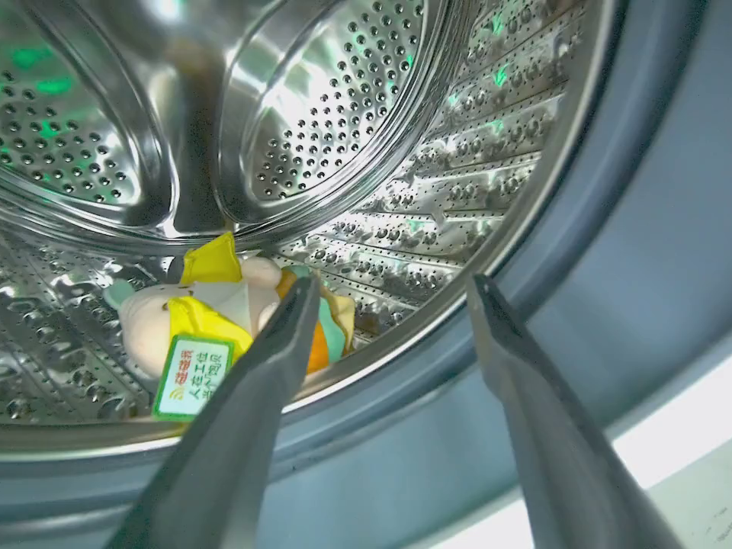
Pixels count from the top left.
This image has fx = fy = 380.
### How much is the distance from the spot at pixel (x=318, y=528) to the spot at pixel (x=384, y=421) in centimetres?
5.5

### What's the distance to the spot at pixel (x=384, y=421) from the camera position in centimetres?
19.4

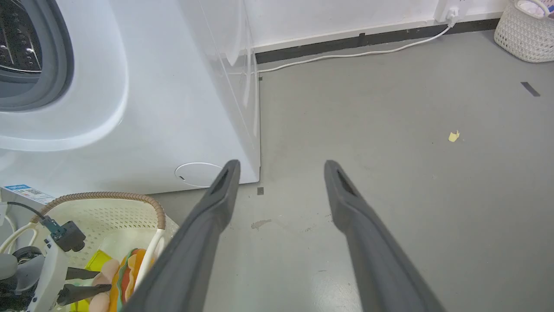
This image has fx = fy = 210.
### How much is the distance from the washing machine at (x=130, y=108) to the spot at pixel (x=355, y=21) in centimetres?
74.5

### What's the distance to the washing machine at (x=130, y=108) from the camera position in centimetres?
29.4

